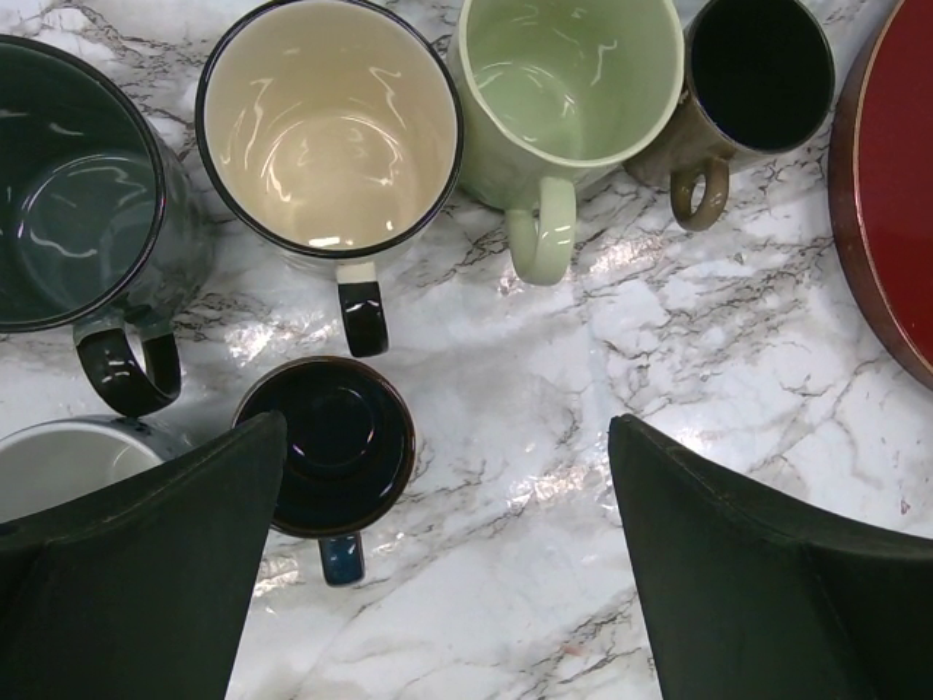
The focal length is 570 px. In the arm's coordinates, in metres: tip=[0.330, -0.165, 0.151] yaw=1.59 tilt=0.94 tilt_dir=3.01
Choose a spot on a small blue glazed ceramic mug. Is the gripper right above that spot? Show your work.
Small blue glazed ceramic mug: pixel (352, 426)
Where the gripper would land: (403, 408)
Gap right in the image ≈ -0.025 m
Gap up in the image ≈ -0.007 m
Image right, in the arm's axes = (cos(yaw), sin(yaw)) = (cos(1.59), sin(1.59)) = (-0.019, 1.000)
Image up, in the arm's axes = (-sin(yaw), cos(yaw)) = (-1.000, -0.019)
Move = gap right × image right + gap up × image up = -0.025 × (-0.019, 1.000) + (-0.007) × (-1.000, -0.019) = (0.007, -0.025) m
New position = tip + move = (0.330, -0.165) + (0.007, -0.025) = (0.337, -0.190) m
Distance to move = √(0.007² + (-0.025)²) = 0.026 m
Lined up (within 0.02 m)? 0.026 ≥ 0.02, so no
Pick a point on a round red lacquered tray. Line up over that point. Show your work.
Round red lacquered tray: pixel (882, 130)
Where the gripper would land: (403, 408)
Gap right in the image ≈ 0.278 m
Gap up in the image ≈ 0.160 m
Image right, in the arm's axes = (cos(yaw), sin(yaw)) = (cos(1.59), sin(1.59)) = (-0.019, 1.000)
Image up, in the arm's axes = (-sin(yaw), cos(yaw)) = (-1.000, -0.019)
Move = gap right × image right + gap up × image up = 0.278 × (-0.019, 1.000) + 0.160 × (-1.000, -0.019) = (-0.165, 0.275) m
New position = tip + move = (0.330, -0.165) + (-0.165, 0.275) = (0.165, 0.110) m
Distance to move = √((-0.165)² + 0.275²) = 0.321 m
Lined up already (within 0.02 m)? 0.321 ≥ 0.02, so no
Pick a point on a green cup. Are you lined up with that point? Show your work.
Green cup: pixel (569, 86)
Where the gripper would land: (403, 408)
Gap right in the image ≈ 0.082 m
Gap up in the image ≈ 0.163 m
Image right, in the arm's axes = (cos(yaw), sin(yaw)) = (cos(1.59), sin(1.59)) = (-0.019, 1.000)
Image up, in the arm's axes = (-sin(yaw), cos(yaw)) = (-1.000, -0.019)
Move = gap right × image right + gap up × image up = 0.082 × (-0.019, 1.000) + 0.163 × (-1.000, -0.019) = (-0.165, 0.079) m
New position = tip + move = (0.330, -0.165) + (-0.165, 0.079) = (0.165, -0.086) m
Distance to move = √((-0.165)² + 0.079²) = 0.183 m
Lined up (within 0.02 m)? 0.183 ≥ 0.02, so no
